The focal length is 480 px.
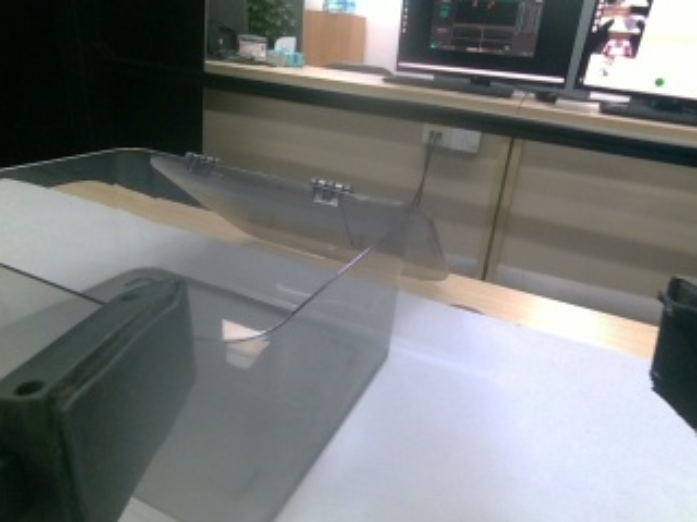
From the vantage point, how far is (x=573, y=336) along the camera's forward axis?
378 mm

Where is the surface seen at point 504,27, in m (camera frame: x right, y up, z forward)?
(0.518, 0.778, 1.530)

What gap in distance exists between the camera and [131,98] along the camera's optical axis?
4.527 ft

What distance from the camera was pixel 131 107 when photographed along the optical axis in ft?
4.575

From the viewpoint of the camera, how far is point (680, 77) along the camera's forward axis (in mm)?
1340

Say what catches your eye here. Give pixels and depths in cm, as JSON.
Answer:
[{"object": "lid", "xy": [301, 214], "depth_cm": 32.5}]

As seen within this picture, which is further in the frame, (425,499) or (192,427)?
(425,499)

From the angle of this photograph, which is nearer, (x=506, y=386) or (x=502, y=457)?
(x=502, y=457)

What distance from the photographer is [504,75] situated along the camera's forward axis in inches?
62.34

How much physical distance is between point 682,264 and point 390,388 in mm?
1360

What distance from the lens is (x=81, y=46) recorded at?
132.4 cm

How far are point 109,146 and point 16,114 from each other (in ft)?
0.772

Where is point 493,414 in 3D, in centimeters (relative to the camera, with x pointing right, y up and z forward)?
(8.3, -8.8, 26.5)

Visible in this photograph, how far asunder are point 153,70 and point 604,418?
4.517 ft

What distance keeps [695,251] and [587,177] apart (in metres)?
0.363

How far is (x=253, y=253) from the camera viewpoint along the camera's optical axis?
358 mm

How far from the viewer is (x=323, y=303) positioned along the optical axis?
183 millimetres

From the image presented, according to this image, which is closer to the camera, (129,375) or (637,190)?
(129,375)
